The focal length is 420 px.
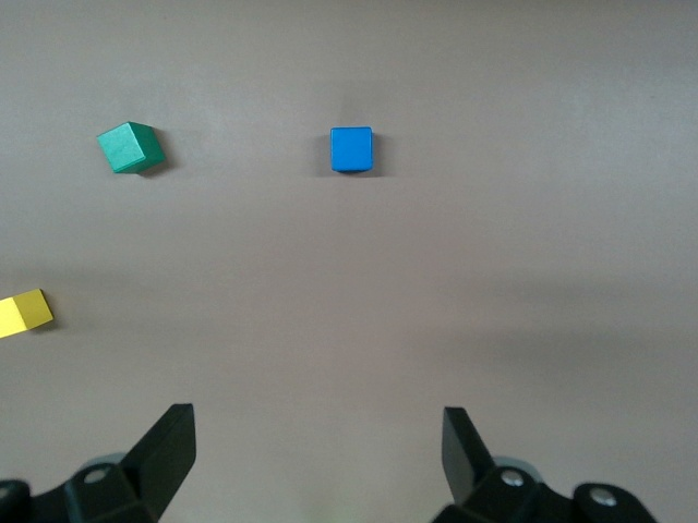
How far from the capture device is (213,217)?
0.581 m

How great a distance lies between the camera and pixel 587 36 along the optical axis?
0.508 m

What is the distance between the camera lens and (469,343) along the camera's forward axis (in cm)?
59.3

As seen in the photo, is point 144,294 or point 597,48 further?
point 144,294

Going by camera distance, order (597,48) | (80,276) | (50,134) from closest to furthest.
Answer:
(597,48) → (50,134) → (80,276)

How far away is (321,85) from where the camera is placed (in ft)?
1.766

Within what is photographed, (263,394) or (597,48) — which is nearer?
(597,48)

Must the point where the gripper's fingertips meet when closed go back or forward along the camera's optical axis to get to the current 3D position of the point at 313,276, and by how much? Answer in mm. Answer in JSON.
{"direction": "forward", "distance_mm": 425}

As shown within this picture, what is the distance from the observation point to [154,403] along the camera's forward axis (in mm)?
645

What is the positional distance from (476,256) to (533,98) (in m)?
0.211

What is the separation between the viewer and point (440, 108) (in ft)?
1.754

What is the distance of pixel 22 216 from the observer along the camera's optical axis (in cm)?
59.9

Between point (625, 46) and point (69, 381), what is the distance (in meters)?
0.901

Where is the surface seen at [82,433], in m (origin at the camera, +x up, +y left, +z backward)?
(-0.270, 0.428, -0.664)

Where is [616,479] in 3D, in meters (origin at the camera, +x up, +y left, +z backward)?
(-0.322, -0.393, -0.620)

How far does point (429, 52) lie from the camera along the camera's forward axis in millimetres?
522

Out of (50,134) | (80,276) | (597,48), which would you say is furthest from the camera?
(80,276)

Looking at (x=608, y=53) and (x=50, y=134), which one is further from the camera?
(x=50, y=134)

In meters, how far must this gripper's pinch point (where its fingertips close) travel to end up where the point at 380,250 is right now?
0.422

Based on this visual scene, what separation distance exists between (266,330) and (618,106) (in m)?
0.549

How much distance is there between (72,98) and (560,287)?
70.5 centimetres

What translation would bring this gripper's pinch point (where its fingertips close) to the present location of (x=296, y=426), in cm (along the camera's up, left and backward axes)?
(-18.8, 7.3, -47.3)

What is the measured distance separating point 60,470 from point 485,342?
27.76 inches

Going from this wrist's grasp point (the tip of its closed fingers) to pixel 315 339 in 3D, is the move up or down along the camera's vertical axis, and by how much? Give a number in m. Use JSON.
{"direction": "down", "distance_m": 0.050}

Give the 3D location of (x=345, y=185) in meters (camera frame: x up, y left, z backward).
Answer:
(0.103, 0.009, -0.561)

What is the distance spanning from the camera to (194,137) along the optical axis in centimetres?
56.1

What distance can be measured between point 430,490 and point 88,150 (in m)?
0.701
